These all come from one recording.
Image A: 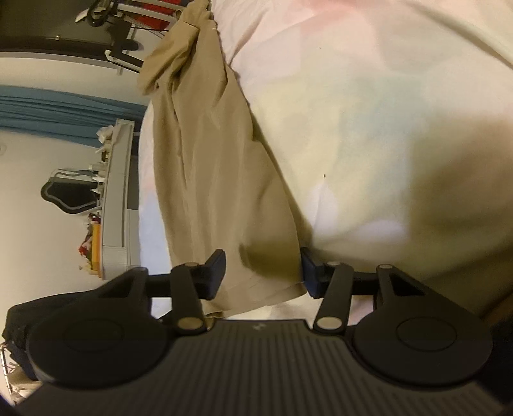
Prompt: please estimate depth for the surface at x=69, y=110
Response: 53.6 in.

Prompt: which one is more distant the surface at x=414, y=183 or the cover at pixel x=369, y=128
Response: The cover at pixel x=369, y=128.

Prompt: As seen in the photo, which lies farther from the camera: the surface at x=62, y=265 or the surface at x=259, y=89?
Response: The surface at x=62, y=265.

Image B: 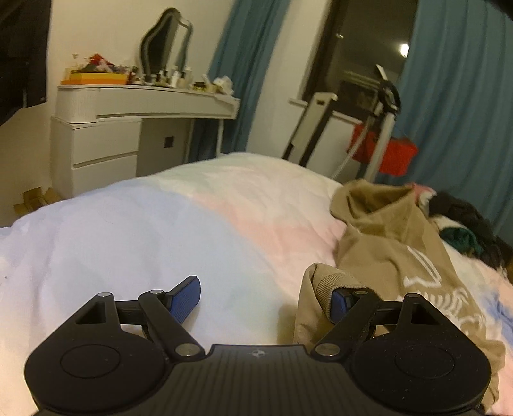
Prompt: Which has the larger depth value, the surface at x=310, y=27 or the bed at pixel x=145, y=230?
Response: The surface at x=310, y=27.

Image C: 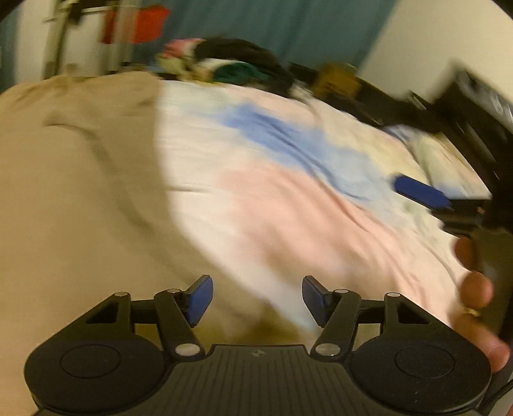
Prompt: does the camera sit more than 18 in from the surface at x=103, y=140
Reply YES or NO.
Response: NO.

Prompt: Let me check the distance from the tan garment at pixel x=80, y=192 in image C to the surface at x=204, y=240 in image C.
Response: 5.6 in.

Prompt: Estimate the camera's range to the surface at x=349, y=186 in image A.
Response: 5.2 in.

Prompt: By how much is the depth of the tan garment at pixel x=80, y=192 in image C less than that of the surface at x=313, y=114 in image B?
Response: 37.3 in.

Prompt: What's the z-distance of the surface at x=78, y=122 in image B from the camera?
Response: 26.5 in.

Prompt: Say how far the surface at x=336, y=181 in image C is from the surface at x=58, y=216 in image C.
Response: 16.1 in.

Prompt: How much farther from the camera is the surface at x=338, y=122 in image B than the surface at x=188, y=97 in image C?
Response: 40.4 in.

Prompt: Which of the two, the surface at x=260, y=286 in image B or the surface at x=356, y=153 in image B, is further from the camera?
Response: The surface at x=356, y=153 in image B.

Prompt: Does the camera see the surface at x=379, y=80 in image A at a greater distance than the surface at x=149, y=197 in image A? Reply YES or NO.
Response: NO.

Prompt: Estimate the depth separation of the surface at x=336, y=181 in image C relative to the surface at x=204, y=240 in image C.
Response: 6.8 in.

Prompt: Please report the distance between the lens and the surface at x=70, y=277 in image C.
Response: 5.9 in.

